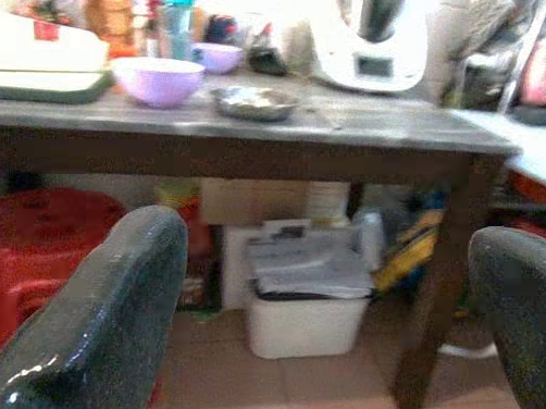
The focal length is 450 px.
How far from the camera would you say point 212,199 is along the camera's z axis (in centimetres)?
119.8

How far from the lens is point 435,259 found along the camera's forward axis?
912mm

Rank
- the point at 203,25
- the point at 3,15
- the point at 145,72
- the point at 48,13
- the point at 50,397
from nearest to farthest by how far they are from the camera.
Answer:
the point at 50,397
the point at 145,72
the point at 3,15
the point at 48,13
the point at 203,25

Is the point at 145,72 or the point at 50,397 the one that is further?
the point at 145,72

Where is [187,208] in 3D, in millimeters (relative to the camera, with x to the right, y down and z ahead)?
(-235, 11, 1235)

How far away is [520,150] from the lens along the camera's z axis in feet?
2.50

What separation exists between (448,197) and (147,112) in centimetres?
58.4

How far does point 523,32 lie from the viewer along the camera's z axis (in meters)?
1.08

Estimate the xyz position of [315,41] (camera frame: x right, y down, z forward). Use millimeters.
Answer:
(104, -393, 1064)

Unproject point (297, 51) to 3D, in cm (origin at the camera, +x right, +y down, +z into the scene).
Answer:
(6.9, -43.1, 124.4)

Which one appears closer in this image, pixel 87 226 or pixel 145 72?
pixel 145 72

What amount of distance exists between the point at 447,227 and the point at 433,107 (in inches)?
11.84

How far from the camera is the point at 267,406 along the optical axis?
3.455 ft

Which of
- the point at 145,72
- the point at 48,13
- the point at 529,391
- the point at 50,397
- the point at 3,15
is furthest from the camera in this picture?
the point at 48,13

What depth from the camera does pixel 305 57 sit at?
4.091 ft

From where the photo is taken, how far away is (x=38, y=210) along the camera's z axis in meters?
0.91

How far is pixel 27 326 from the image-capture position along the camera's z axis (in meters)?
0.07

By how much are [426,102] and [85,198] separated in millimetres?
804

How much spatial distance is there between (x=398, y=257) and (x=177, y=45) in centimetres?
77.9

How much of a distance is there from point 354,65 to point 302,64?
0.24 metres

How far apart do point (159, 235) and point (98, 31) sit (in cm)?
116.7

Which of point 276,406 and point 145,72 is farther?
point 276,406

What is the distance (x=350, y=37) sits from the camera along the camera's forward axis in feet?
3.52
